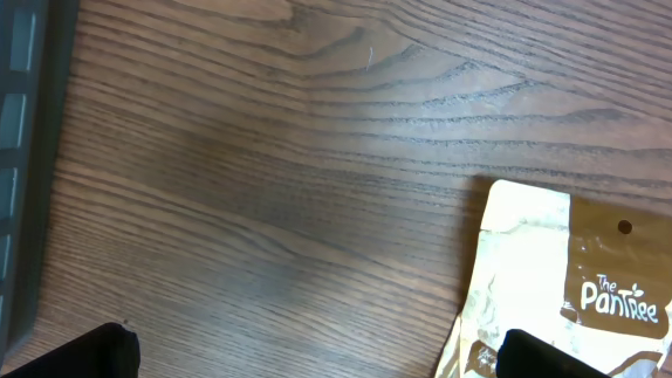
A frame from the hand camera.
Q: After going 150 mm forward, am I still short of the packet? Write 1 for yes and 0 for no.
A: 0
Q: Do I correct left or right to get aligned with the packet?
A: Right
